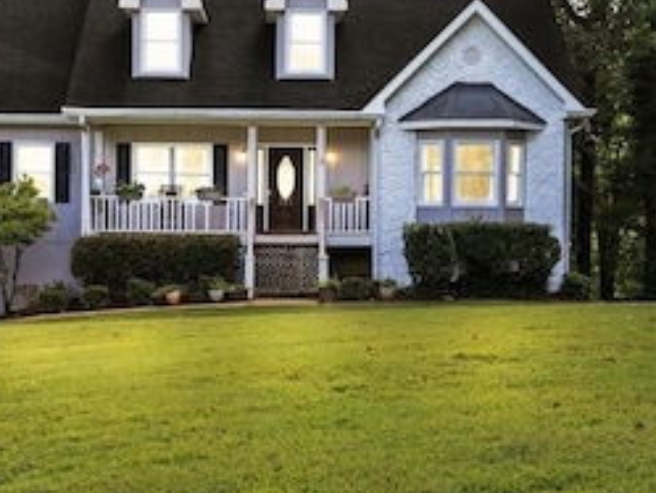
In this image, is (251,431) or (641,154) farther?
(641,154)

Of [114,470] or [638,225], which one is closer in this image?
[114,470]

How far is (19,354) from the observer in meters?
10.2

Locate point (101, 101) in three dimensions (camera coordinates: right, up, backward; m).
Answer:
(-4.92, 3.14, -19.56)

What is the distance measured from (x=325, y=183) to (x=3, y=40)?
27.4 ft

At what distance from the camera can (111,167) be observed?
19.9 metres

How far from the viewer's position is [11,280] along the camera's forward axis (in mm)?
19104

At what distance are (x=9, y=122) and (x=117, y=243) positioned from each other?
13.1 ft

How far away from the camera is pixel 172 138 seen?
20533 millimetres

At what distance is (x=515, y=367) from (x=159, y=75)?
13.8m

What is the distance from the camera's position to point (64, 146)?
65.6 ft

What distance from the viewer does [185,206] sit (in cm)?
1954

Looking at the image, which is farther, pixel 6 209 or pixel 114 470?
pixel 6 209

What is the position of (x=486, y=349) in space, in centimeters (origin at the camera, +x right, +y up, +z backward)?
(158, -103, -958)

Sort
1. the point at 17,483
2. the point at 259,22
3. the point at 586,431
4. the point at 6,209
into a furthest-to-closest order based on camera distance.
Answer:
the point at 259,22, the point at 6,209, the point at 586,431, the point at 17,483

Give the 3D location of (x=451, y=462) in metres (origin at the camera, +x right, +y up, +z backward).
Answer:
(0.68, -1.21, -5.32)

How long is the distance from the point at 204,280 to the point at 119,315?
2888 mm

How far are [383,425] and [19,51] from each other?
1752 centimetres

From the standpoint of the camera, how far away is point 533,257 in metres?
18.2

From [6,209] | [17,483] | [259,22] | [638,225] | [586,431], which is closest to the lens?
[17,483]

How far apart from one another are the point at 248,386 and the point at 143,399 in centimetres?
93

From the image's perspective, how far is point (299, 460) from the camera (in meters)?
5.39

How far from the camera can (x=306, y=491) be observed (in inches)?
190
